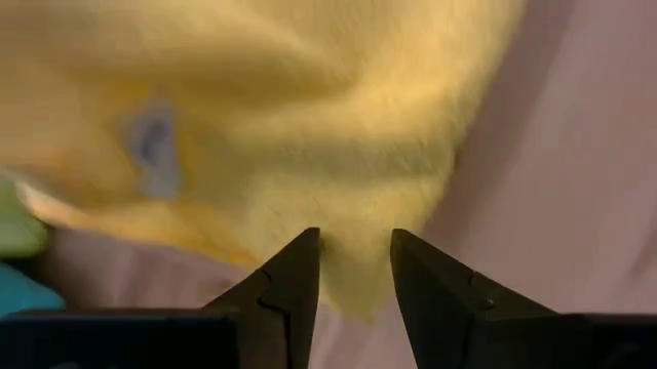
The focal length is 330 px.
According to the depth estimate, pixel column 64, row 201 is 121 mm from the camera.
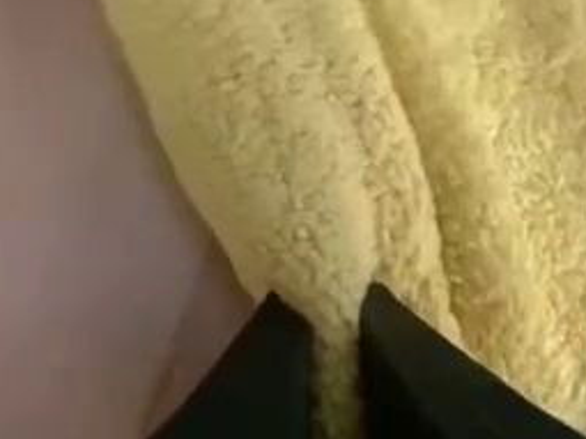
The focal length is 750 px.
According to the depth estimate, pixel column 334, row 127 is 109 mm from the camera.
